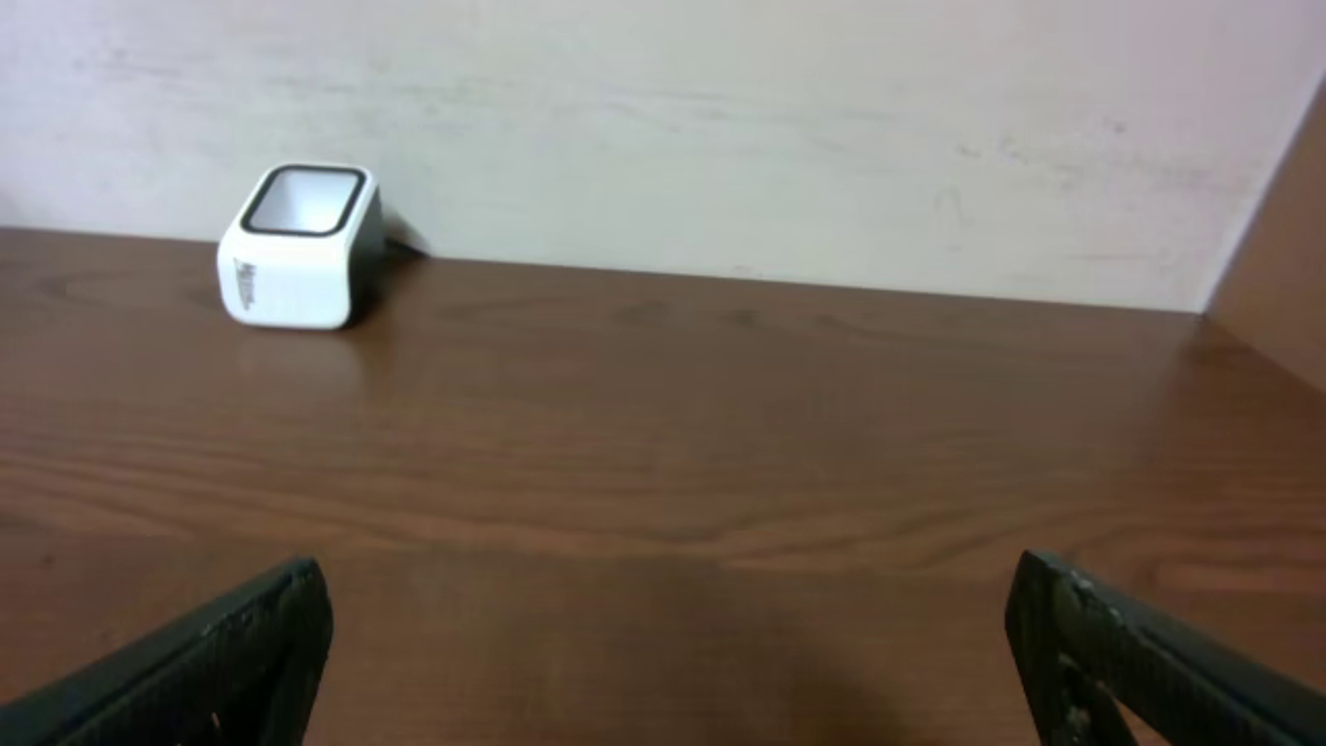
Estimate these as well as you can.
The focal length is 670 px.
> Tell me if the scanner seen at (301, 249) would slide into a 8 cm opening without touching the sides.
No.
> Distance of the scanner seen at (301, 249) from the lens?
45.8 cm.
